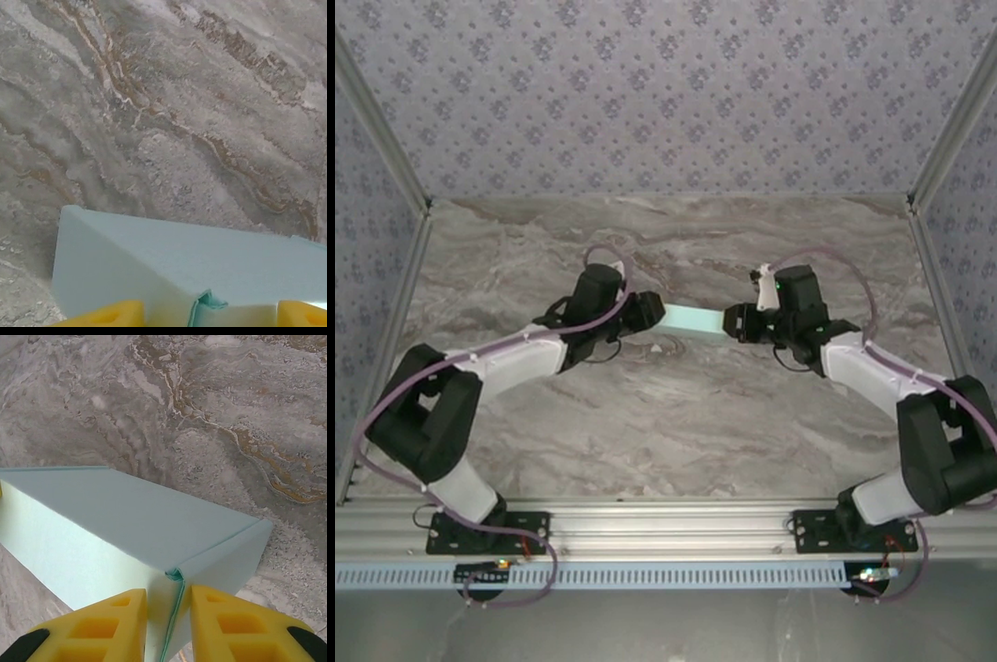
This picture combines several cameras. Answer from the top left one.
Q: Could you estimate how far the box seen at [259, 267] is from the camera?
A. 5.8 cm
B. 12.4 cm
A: B
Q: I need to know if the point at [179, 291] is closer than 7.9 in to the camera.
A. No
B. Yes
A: B
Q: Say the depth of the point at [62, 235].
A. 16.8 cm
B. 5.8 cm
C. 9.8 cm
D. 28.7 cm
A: A
